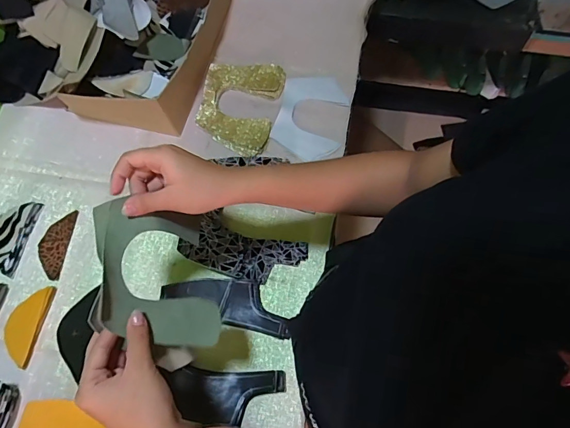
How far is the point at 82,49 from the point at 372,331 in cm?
61.1

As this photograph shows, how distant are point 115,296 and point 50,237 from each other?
341mm

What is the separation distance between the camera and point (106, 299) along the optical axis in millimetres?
356

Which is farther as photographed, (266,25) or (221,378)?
(266,25)

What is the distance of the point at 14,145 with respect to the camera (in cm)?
67.9

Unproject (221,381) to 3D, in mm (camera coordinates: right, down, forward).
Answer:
(-85, 223, 533)

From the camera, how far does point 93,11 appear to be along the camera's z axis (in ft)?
2.19

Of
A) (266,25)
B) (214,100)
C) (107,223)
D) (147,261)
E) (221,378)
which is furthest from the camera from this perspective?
(266,25)

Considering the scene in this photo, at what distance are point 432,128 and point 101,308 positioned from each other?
148.8 cm

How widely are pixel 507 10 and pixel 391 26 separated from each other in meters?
0.26

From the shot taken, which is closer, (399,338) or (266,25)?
(399,338)

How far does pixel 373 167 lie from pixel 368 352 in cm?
18.7

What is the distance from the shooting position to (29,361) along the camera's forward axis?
0.56 meters

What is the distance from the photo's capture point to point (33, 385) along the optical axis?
1.816 ft

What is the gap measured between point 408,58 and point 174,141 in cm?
86.8

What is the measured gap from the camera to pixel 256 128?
666mm

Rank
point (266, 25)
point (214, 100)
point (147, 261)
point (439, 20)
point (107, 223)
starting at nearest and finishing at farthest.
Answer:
point (107, 223), point (147, 261), point (214, 100), point (266, 25), point (439, 20)

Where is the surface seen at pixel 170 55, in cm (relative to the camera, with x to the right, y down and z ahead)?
(-20.3, -28.2, 71.1)

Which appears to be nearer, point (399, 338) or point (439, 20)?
point (399, 338)

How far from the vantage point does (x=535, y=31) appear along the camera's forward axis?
2.981 ft

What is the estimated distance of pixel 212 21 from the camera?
73.3cm

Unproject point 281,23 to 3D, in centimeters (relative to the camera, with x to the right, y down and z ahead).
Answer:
(-0.7, -36.6, 77.0)

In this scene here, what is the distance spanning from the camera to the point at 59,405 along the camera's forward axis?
0.53m
